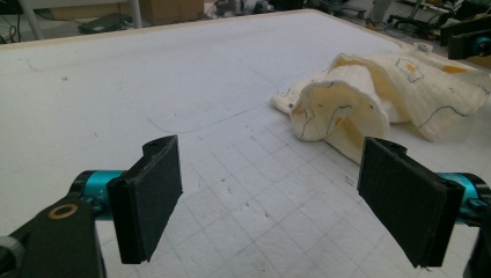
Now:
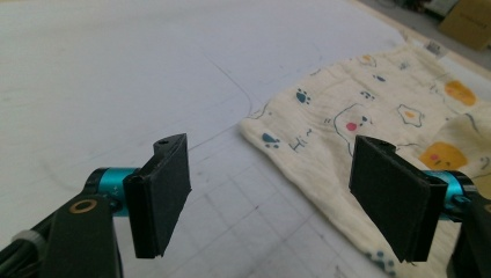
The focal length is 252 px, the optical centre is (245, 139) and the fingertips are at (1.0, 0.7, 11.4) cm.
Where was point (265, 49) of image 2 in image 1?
[285, 57]
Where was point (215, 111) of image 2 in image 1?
[253, 93]
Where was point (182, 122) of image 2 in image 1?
[231, 99]
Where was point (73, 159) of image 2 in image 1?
[165, 117]
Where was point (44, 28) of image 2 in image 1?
[131, 50]
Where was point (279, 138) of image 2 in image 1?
[300, 106]
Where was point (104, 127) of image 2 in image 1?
[181, 102]
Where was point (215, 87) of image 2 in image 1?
[251, 80]
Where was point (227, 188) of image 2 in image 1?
[266, 134]
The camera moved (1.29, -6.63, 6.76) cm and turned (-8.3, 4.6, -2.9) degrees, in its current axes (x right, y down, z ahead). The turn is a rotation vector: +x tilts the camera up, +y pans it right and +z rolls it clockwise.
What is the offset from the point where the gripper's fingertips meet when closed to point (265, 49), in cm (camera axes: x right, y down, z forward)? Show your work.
Same point in image 1: (285, 57)
Lens distortion: small
With the camera's turn undone = (285, 57) rotated by (8.3, -4.6, 2.9) degrees = (271, 17)
Disparity in y = 17 − 49 = -32 px
Pixels from centre = 17 − 139 = -122 px
Depth = (focal length × move down − pixels from centre × move ahead) ÷ disparity = (252 × (-6.63) − (-122) × 6.76) ÷ (-32) = (-1670.76 − (-824.72)) ÷ (-32) = -846.04 ÷ (-32) = 26.4 cm
Right of the camera = (x − centre x) × depth ÷ focal length = (265 − 245) × 26.4 ÷ 252 = 2.1 cm
Down from the camera = (y − centre y) × depth ÷ focal length = (49 − 139) × 26.4 ÷ 252 = -9.4 cm
Offset = (right, down, depth) − fingertips = (2.1, -9.4, 26.4) − (1.0, 0.7, 11.4) = (1.1, -10.1, 15.0) cm
Would the fingertips close on that exact spot? no
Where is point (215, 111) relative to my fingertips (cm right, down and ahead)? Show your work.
Same point in image 1: (253, 93)
Lens distortion: small
With the camera's turn undone = (253, 93) rotated by (8.3, -4.6, 2.9) degrees = (236, 54)
Disparity in y = 54 − 111 = -57 px
Pixels from centre = 54 − 139 = -85 px
Depth = (focal length × move down − pixels from centre × move ahead) ÷ disparity = (252 × (-6.63) − (-85) × 6.76) ÷ (-57) = (-1670.76 − (-574.6)) ÷ (-57) = -1096.16 ÷ (-57) = 19.2 cm
Right of the camera = (x − centre x) × depth ÷ focal length = (215 − 245) × 19.2 ÷ 252 = -2.3 cm
Down from the camera = (y − centre y) × depth ÷ focal length = (111 − 139) × 19.2 ÷ 252 = -2.1 cm
Offset = (right, down, depth) − fingertips = (-2.3, -2.1, 19.2) − (1.0, 0.7, 11.4) = (-3.3, -2.8, 7.8) cm
Would the fingertips close on that exact spot? no
